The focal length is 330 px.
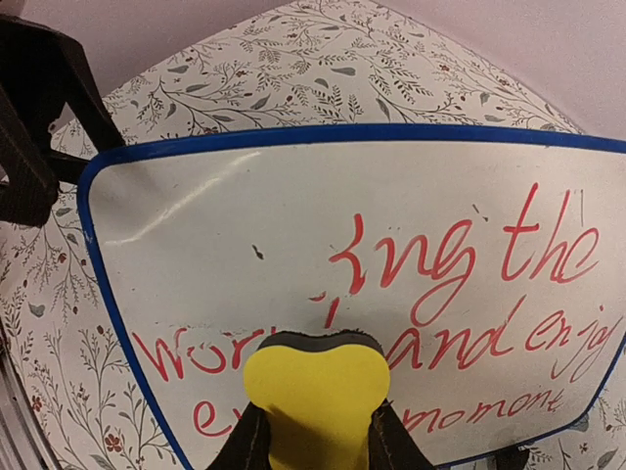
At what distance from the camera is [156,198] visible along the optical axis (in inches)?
4.23

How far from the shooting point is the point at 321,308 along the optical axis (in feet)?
0.409

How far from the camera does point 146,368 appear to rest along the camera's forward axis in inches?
5.28

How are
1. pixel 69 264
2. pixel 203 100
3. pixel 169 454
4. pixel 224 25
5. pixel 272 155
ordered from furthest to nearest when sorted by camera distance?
pixel 224 25, pixel 203 100, pixel 69 264, pixel 169 454, pixel 272 155

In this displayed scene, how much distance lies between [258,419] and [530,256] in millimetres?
122

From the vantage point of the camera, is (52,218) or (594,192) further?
(52,218)

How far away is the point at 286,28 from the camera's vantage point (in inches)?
17.29

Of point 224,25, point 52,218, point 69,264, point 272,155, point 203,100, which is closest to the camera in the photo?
point 272,155

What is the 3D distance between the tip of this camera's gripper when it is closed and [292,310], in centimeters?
4.0

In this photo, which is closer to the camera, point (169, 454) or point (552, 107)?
point (169, 454)

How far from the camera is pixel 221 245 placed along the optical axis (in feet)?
0.375

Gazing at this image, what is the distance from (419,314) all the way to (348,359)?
0.197 ft

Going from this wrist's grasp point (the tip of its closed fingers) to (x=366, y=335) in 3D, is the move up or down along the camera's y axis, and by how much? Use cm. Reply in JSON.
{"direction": "up", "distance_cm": 2.4}

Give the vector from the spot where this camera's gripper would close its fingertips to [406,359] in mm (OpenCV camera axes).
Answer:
(39, 3, 43)

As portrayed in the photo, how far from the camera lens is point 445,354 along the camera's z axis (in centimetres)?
13.7

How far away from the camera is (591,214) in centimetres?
11.6

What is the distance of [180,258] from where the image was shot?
0.379 feet

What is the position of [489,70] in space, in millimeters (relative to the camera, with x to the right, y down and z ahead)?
(256, -238, 403)

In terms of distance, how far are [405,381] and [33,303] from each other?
1.105 feet

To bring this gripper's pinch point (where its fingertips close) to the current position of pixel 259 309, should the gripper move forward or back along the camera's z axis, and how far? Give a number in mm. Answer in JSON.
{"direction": "forward", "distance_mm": 31}

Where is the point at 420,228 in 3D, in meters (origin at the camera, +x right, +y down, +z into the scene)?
(0.038, -0.002, 0.115)

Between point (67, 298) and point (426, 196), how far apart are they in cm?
31.3

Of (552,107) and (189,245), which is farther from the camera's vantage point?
(552,107)

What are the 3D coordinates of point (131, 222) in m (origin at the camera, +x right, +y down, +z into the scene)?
(-0.067, -0.004, 0.110)

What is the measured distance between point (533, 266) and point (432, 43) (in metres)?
0.437

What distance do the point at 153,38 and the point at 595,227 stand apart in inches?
21.99

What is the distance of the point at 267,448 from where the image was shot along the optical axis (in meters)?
0.084
